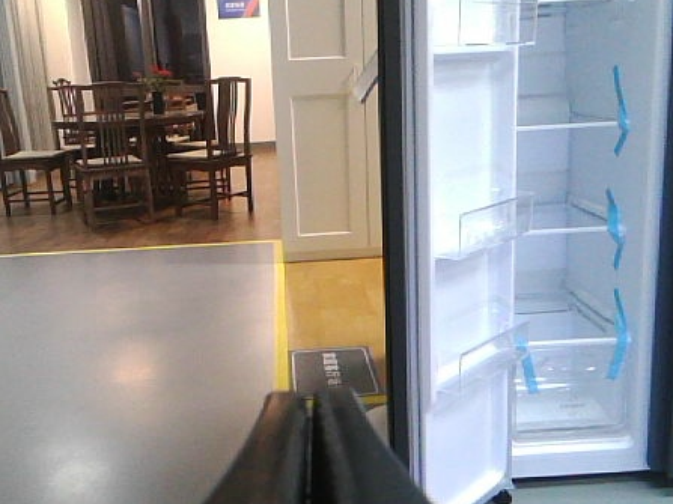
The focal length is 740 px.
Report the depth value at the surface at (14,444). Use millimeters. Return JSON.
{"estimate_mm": 2177}
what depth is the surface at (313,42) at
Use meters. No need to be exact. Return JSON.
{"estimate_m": 3.98}
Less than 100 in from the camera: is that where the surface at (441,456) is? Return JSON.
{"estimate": true}
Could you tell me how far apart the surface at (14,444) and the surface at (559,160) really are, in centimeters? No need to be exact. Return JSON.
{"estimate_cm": 179}
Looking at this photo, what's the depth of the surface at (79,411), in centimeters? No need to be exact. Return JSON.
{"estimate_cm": 237}
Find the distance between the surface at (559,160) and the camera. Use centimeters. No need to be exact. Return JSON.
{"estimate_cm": 216}
